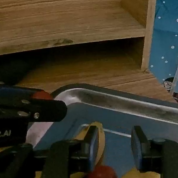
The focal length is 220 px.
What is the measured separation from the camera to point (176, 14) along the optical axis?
0.362 meters

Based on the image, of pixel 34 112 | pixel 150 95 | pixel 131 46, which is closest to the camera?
pixel 34 112

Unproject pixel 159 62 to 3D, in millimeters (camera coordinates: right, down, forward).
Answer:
(145, -55, 434)

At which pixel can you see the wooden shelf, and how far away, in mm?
(59, 33), 285 mm

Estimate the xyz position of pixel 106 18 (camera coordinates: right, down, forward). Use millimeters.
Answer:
(24, -106, 318)

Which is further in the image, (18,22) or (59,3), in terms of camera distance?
(59,3)

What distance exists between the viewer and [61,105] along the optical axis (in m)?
0.182

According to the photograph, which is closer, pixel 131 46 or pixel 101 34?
pixel 101 34

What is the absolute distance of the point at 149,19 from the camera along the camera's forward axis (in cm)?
28.2

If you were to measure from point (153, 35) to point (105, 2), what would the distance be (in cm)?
11.3

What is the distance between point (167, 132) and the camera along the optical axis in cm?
22.0

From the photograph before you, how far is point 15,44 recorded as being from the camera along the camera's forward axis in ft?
0.875

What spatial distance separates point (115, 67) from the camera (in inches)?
13.09

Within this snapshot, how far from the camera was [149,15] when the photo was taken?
279mm

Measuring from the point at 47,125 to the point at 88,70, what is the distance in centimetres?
12.3

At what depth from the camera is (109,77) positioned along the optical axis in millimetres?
314

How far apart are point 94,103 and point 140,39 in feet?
0.402

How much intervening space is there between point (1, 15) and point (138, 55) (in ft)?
0.764
